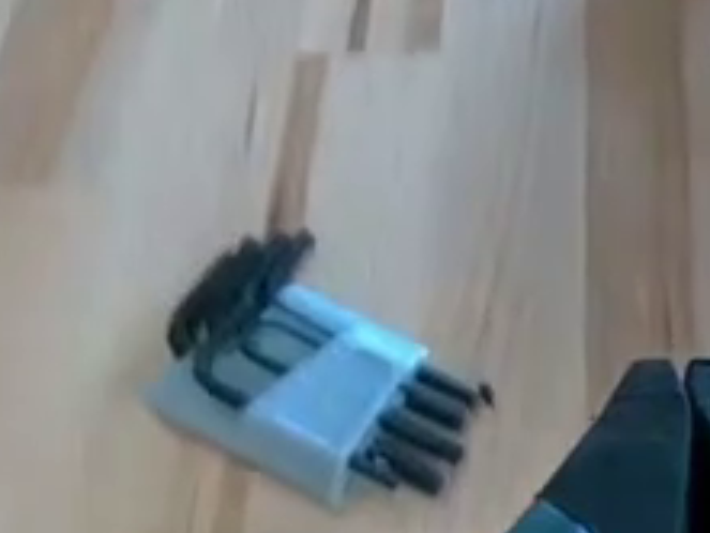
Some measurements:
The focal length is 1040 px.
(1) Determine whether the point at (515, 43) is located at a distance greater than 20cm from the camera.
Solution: yes
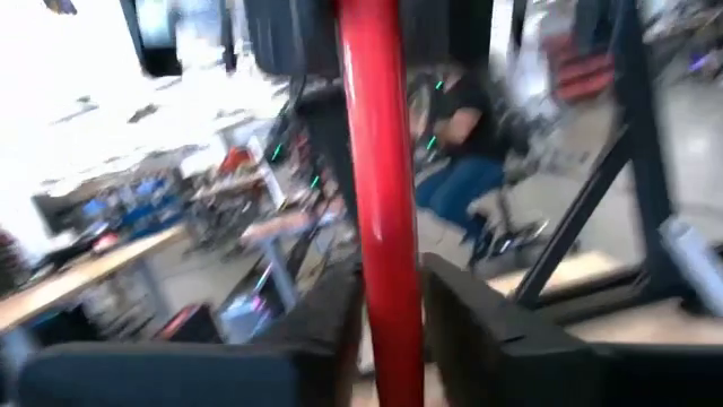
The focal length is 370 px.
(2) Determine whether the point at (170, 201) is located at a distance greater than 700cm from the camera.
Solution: no
